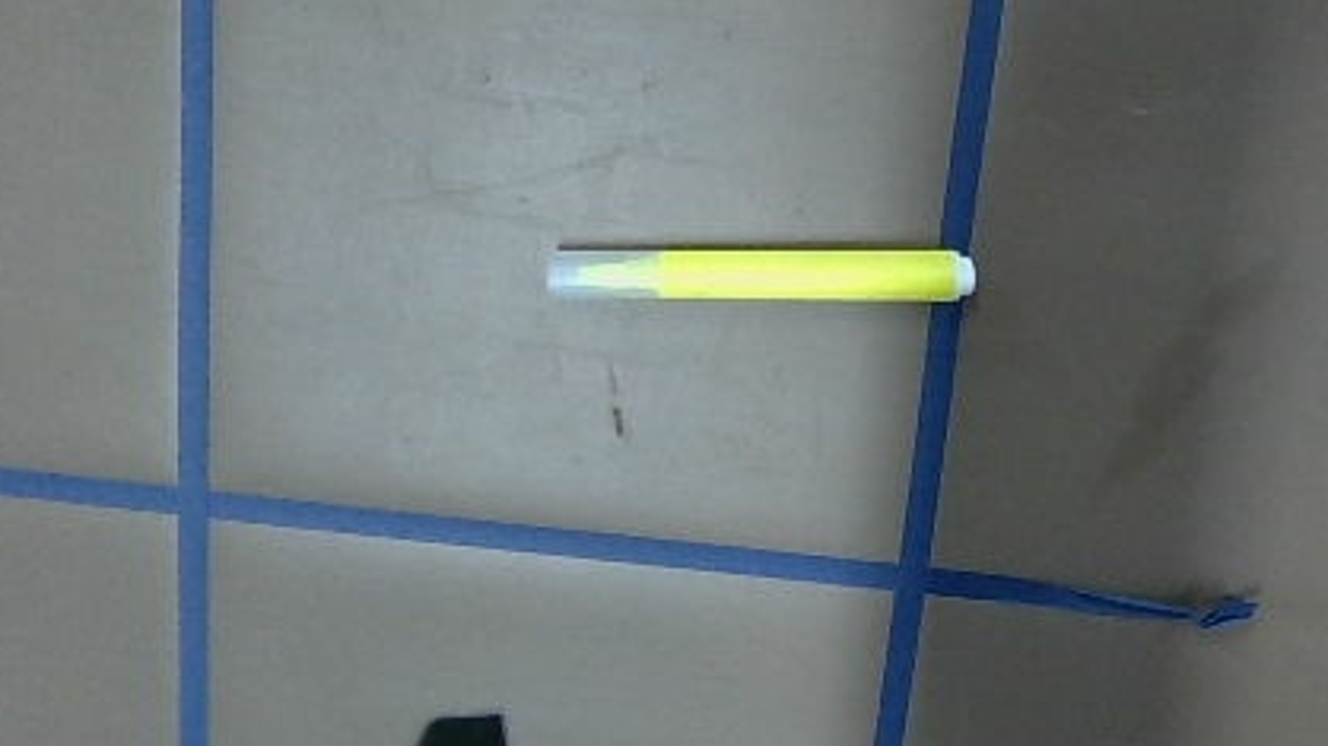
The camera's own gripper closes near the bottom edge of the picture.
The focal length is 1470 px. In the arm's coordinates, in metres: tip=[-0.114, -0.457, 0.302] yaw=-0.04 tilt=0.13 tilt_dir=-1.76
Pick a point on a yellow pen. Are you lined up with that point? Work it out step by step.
Yellow pen: pixel (675, 271)
Where the gripper would land: (908, 158)
Gap right in the image ≈ -0.074 m
Gap up in the image ≈ -0.034 m
Image right, in the arm's axes = (cos(yaw), sin(yaw)) = (cos(-0.04), sin(-0.04)) = (0.999, -0.040)
Image up, in the arm's axes = (-sin(yaw), cos(yaw)) = (0.040, 0.999)
Move = gap right · image right + gap up · image up = -0.074 · (0.999, -0.040) + (-0.034) · (0.040, 0.999) = (-0.075, -0.031) m
New position = tip + move = (-0.114, -0.457) + (-0.075, -0.031) = (-0.189, -0.488) m
Length of the move = √((-0.075)² + (-0.031)²) = 0.081 m
Lined up (within 0.02 m)? 0.081 ≥ 0.02, so no
